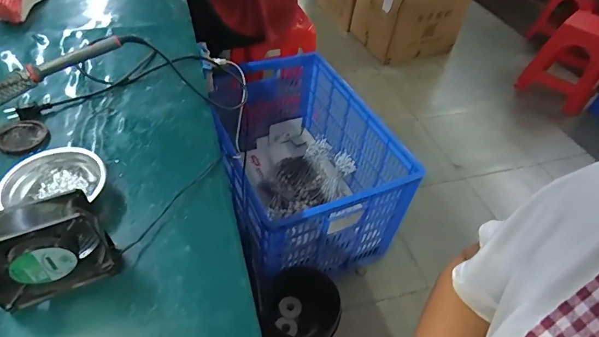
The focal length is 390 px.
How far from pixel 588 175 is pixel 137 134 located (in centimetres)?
59.4

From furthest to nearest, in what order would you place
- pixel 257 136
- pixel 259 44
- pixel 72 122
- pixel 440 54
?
pixel 440 54 > pixel 257 136 > pixel 259 44 > pixel 72 122

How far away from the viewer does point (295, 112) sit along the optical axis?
1.603 metres

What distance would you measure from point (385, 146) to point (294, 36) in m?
0.618

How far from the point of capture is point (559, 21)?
231.8 centimetres

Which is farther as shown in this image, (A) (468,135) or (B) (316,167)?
(A) (468,135)

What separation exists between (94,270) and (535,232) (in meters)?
0.452

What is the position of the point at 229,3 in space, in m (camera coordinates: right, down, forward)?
(-0.226, -0.531, 1.243)

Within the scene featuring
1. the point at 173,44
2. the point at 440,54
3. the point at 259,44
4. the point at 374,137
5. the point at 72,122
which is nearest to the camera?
the point at 72,122

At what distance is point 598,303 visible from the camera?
0.671 feet

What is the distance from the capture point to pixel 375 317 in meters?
1.180

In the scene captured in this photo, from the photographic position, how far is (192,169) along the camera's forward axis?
0.582 meters

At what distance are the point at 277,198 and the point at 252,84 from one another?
432 millimetres

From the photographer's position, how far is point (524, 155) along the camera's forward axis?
5.497 ft

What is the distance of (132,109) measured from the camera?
67.5 centimetres

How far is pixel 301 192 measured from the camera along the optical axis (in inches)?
56.18

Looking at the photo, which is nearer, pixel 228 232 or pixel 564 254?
pixel 564 254

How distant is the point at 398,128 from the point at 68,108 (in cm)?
134.6

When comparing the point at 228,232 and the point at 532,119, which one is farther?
the point at 532,119

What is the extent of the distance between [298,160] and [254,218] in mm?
498

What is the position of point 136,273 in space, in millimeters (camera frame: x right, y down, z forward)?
(-201, 130, 477)

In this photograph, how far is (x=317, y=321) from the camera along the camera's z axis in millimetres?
1098

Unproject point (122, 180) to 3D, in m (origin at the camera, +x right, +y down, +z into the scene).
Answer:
(-0.261, 0.017, 0.570)
